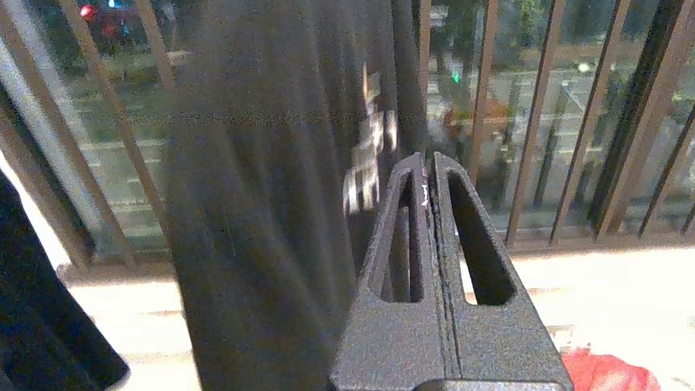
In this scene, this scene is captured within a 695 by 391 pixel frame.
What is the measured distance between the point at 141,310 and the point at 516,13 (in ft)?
4.396

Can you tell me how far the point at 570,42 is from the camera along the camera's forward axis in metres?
0.865

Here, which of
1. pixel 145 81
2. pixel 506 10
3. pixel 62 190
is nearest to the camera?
pixel 506 10

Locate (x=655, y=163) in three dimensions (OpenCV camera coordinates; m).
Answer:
(0.757, -0.079, 1.052)

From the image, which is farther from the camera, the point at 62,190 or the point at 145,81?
the point at 62,190

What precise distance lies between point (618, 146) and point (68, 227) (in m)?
1.481

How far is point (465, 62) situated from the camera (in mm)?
903

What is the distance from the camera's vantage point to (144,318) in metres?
1.469

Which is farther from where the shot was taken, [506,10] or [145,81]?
[145,81]

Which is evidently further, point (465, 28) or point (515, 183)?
point (515, 183)

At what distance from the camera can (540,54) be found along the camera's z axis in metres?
0.883

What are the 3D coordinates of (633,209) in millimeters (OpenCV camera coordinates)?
(762, 36, 1149)

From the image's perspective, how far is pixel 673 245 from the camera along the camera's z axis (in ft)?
3.836

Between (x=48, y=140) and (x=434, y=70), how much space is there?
0.957 m

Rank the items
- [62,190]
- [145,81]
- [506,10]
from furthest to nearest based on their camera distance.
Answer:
[62,190] > [145,81] > [506,10]

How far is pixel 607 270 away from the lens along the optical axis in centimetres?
115.1

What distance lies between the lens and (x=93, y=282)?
144.1 cm

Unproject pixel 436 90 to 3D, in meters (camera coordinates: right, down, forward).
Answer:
(0.189, -0.221, 0.946)

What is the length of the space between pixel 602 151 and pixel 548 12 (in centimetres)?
40.8

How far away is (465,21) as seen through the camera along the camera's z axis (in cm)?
84.5

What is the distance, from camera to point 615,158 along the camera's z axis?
3.473 ft

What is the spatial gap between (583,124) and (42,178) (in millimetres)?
1348

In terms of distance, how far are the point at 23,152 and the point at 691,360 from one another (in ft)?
6.042
